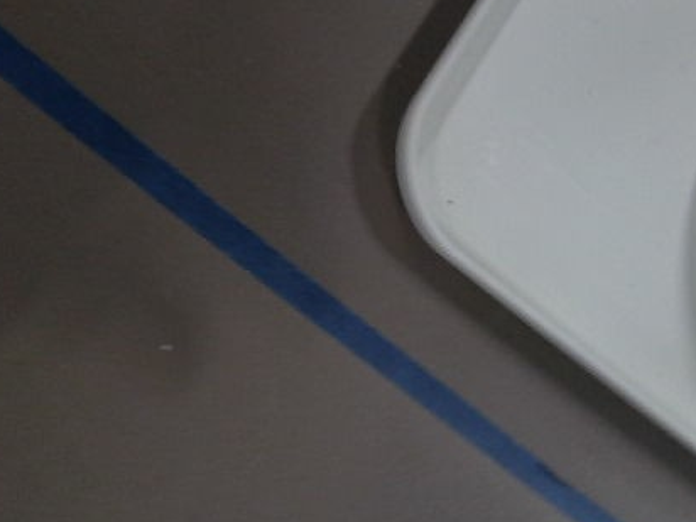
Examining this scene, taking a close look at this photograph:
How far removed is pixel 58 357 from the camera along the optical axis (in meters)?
0.200

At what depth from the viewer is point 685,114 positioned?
286 millimetres

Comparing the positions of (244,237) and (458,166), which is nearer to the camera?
(244,237)

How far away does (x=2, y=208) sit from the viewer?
194mm

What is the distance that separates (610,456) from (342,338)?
11.3 cm

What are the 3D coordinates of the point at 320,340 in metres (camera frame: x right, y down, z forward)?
(-0.008, 0.023, 0.229)

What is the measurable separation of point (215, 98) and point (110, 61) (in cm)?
2.8

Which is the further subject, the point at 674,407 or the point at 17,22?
the point at 674,407

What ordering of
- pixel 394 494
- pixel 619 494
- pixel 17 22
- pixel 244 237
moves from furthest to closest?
1. pixel 619 494
2. pixel 394 494
3. pixel 244 237
4. pixel 17 22

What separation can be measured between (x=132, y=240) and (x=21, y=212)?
27 millimetres

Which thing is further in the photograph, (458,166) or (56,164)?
(458,166)

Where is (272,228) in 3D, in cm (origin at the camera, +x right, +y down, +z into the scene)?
(-2.1, -0.9, 22.3)

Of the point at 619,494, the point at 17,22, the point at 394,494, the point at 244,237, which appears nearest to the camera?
the point at 17,22

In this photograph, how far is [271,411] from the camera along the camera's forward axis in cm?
22.3

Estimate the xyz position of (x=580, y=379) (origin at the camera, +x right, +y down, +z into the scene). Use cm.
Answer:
(8.0, 4.1, 26.9)

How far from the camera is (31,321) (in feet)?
0.648

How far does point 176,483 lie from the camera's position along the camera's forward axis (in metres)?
0.213

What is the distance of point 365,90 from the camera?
0.765ft

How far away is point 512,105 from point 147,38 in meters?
0.116

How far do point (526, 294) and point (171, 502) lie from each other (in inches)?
4.91

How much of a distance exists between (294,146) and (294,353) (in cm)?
5.9

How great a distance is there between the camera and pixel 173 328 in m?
0.212

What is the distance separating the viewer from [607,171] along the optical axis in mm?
270
